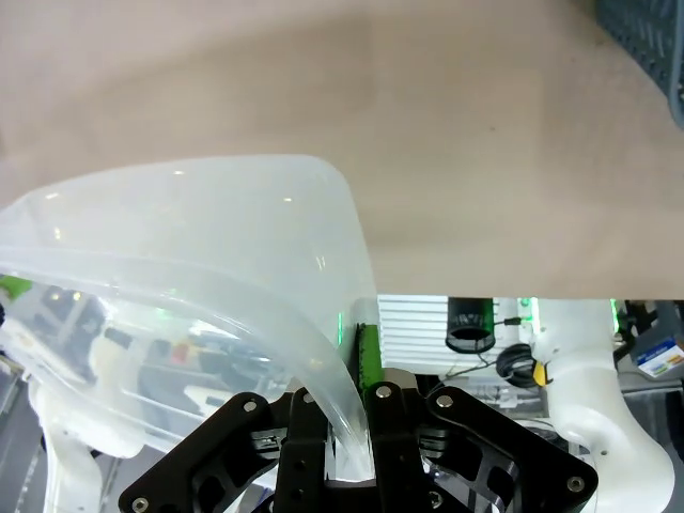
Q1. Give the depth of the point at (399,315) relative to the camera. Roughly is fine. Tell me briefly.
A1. The camera is 72 centimeters from the point at (399,315).

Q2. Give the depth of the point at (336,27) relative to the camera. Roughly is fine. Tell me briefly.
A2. The camera is 24 centimeters from the point at (336,27).

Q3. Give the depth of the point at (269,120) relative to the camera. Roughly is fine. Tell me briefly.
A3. The camera is 31 centimeters from the point at (269,120).

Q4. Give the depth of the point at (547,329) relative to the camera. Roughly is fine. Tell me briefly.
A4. The camera is 52 centimeters from the point at (547,329).

